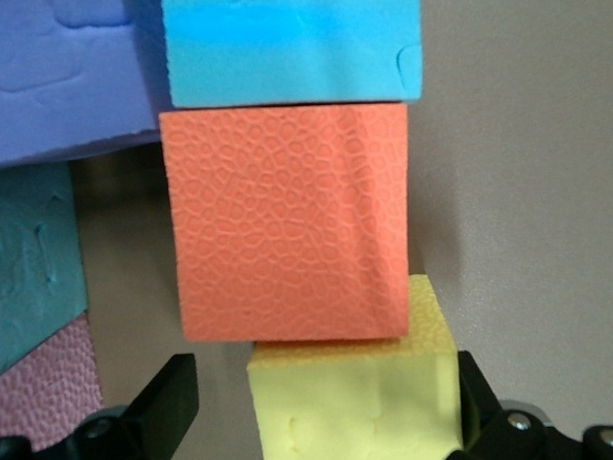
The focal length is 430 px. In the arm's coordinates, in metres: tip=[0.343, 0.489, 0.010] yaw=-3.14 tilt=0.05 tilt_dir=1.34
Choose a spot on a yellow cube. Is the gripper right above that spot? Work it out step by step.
Yellow cube: at (355, 398)
Spot straight below the gripper: (323, 357)
Error right in the picture ~ 0.012 m
Error up in the picture ~ 0.014 m (measured parallel to the ground, though from here the point appears below the landing spot)
Picture right, in the arm's axes = (cos(yaw), sin(yaw)) = (cos(-3.14), sin(-3.14)) = (-1.000, -0.002)
Picture up, in the arm's axes = (-sin(yaw), cos(yaw)) = (0.002, -1.000)
Move = error right * picture right + error up * picture up = 0.012 * (-1.000, -0.002) + 0.014 * (0.002, -1.000) = (-0.012, -0.014) m
New position = tip + move = (0.343, 0.489) + (-0.012, -0.014) = (0.331, 0.475) m
Length of the move = sqrt((-0.012)**2 + (-0.014)**2) = 0.018 m
Lined up (within 0.02 m)? 0.018 < 0.02, so yes
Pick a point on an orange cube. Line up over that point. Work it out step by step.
Orange cube: at (288, 228)
Spot straight below the gripper: (323, 357)
Error right in the picture ~ -0.004 m
Error up in the picture ~ 0.063 m
Picture right, in the arm's axes = (cos(yaw), sin(yaw)) = (cos(-3.14), sin(-3.14)) = (-1.000, -0.002)
Picture up, in the arm's axes = (-sin(yaw), cos(yaw)) = (0.002, -1.000)
Move = error right * picture right + error up * picture up = -0.004 * (-1.000, -0.002) + 0.063 * (0.002, -1.000) = (0.004, -0.063) m
New position = tip + move = (0.343, 0.489) + (0.004, -0.063) = (0.347, 0.426) m
Length of the move = sqrt(0.004**2 + (-0.063)**2) = 0.063 m
Lined up to begin with (within 0.02 m)? 0.063 >= 0.02, so no
